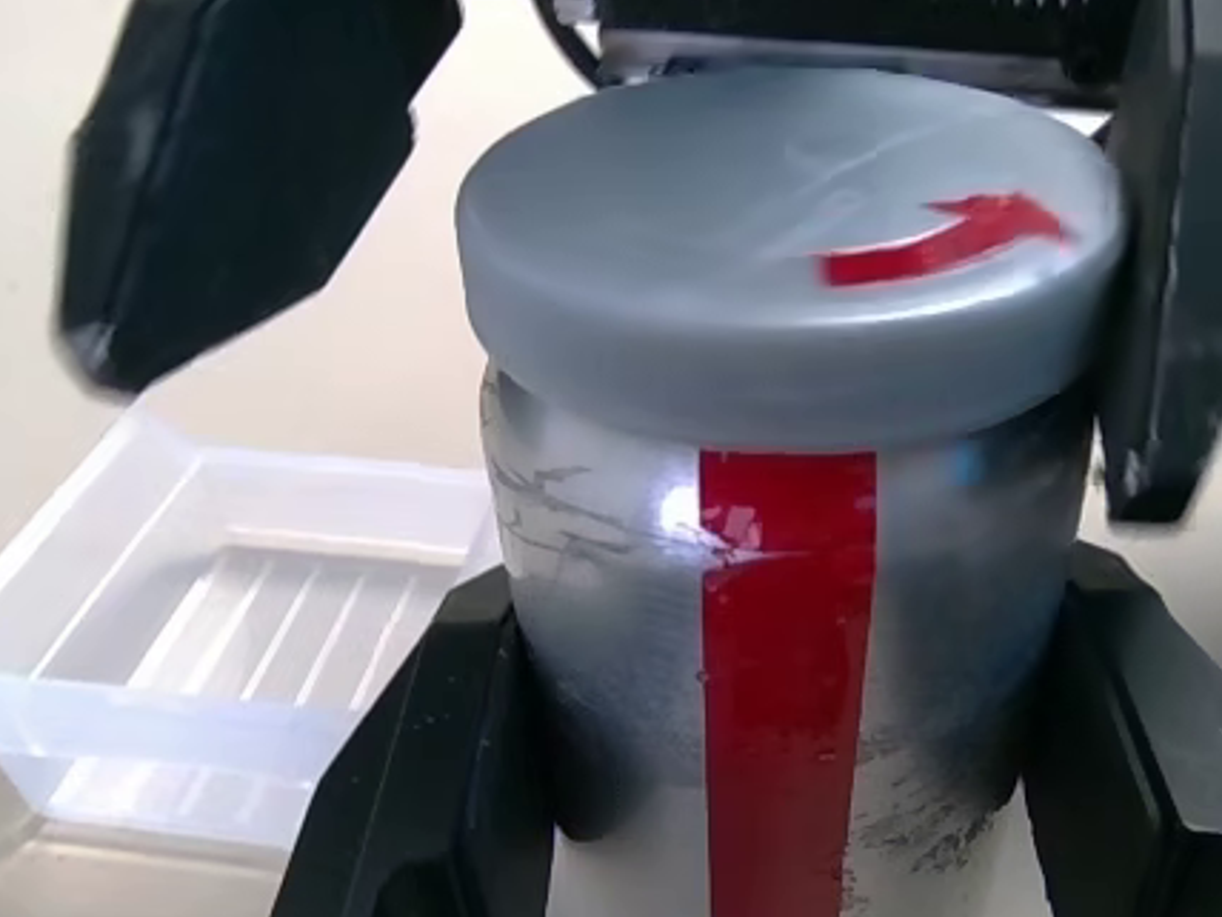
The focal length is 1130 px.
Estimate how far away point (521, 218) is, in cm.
8.2
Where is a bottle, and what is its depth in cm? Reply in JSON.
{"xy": [780, 675], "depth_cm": 8.7}
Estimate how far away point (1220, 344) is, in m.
0.077
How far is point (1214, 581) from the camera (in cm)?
30.9
